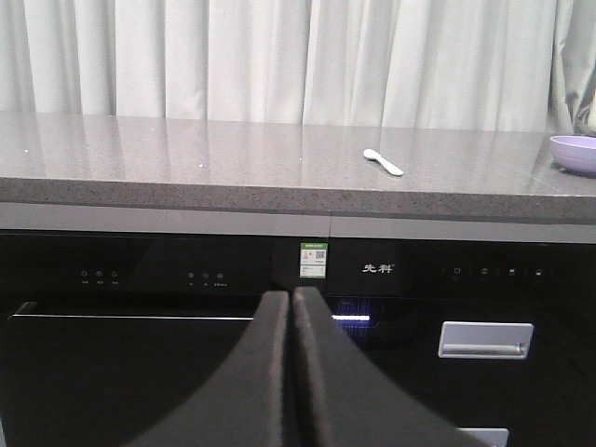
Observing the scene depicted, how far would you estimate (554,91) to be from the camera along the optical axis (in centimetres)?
131.3

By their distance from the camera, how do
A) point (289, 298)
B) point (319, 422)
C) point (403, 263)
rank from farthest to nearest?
point (403, 263) > point (289, 298) > point (319, 422)

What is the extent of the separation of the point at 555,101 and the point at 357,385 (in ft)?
4.885

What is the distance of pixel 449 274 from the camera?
792 mm

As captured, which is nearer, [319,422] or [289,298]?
[319,422]

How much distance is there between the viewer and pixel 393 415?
0.066 m

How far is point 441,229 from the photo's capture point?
76.2 centimetres

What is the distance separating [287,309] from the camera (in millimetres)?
105

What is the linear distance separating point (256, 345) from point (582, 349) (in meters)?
0.959

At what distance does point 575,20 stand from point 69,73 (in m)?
1.412

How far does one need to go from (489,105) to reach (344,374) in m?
1.401

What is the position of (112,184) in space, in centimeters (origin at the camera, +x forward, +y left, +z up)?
(71.7, 26.8, 3.1)

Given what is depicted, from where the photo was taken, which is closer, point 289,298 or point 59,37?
point 289,298

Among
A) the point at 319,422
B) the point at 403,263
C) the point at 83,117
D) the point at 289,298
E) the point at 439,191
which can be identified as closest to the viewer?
the point at 319,422

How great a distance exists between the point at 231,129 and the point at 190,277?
0.510 meters

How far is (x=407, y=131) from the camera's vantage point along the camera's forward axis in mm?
1264

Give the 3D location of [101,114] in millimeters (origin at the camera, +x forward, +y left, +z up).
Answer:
(1324, 526, 258)

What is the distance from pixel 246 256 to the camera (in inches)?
30.44

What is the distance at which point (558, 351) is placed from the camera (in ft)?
2.775

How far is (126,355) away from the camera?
81.6 centimetres

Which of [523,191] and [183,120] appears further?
[183,120]

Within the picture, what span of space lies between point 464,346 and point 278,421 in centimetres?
86.8

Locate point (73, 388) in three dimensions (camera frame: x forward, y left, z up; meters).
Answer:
(0.834, 0.379, -0.327)
